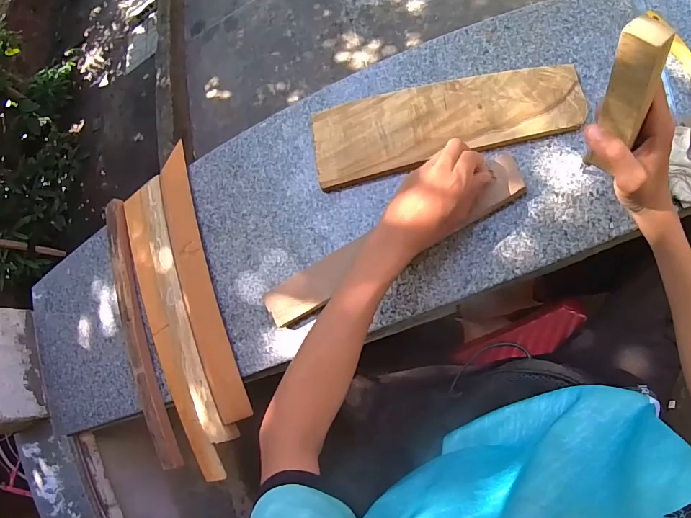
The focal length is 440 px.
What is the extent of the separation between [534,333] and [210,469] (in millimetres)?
485

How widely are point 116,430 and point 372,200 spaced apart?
85.1cm

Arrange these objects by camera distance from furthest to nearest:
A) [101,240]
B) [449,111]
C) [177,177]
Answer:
[101,240] > [177,177] > [449,111]

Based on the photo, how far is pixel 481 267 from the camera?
0.434 metres

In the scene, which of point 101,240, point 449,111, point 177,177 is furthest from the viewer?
point 101,240

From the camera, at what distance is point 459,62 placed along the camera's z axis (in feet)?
1.561

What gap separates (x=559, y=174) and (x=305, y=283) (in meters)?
0.296

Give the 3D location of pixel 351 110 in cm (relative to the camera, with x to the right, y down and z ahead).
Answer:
(0.2, -17.5, 50.4)

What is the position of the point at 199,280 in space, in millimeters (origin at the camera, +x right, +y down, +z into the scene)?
(-189, 26, 548)

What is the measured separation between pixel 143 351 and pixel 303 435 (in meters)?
0.362

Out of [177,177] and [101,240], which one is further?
[101,240]

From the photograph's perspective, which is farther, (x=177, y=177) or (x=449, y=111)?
(x=177, y=177)

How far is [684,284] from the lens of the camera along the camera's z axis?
27.3 cm

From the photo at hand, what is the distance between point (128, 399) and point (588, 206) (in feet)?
2.252

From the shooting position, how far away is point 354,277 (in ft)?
1.312

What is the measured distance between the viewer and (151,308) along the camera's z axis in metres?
0.603

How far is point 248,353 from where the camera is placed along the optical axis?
0.529m

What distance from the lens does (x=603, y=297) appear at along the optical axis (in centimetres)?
52.6

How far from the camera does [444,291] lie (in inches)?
17.53

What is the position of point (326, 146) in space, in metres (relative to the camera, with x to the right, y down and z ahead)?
(-0.025, -0.130, 0.508)

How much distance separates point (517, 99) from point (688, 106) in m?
0.207

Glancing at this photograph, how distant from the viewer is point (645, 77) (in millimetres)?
211
